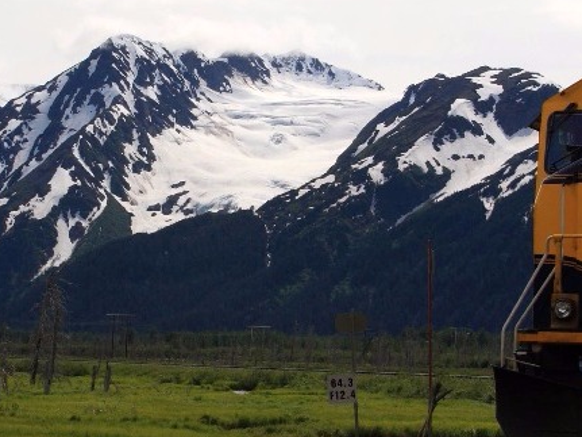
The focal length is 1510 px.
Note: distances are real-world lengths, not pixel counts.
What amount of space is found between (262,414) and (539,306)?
45.9 m

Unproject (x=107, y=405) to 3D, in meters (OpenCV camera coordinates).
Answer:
(-8.75, 8.88, 72.44)

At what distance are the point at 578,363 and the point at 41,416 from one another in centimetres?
4355

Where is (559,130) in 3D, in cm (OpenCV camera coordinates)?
(376, -123, 2111)

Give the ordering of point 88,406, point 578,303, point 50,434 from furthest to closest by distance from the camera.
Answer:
point 88,406, point 50,434, point 578,303

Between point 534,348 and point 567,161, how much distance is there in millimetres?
2777

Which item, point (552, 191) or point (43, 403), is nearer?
point (552, 191)

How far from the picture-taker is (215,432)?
54499mm

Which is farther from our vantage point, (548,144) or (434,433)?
(434,433)

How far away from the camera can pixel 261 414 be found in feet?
215

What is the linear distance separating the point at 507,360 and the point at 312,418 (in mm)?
43181

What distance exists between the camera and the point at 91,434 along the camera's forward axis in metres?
49.8

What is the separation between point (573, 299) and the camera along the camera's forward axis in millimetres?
19818

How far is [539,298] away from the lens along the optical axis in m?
20.2

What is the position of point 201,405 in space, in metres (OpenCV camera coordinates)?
(-4.47, 9.36, 76.27)

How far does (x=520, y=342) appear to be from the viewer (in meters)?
20.0

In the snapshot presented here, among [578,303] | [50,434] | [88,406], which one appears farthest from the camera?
[88,406]

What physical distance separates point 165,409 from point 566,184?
171 ft

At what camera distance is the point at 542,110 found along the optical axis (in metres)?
21.2

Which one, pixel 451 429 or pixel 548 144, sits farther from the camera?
pixel 451 429

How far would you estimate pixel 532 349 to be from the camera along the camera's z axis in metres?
19.9

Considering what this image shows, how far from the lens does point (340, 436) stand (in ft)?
178

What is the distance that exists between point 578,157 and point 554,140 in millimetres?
492
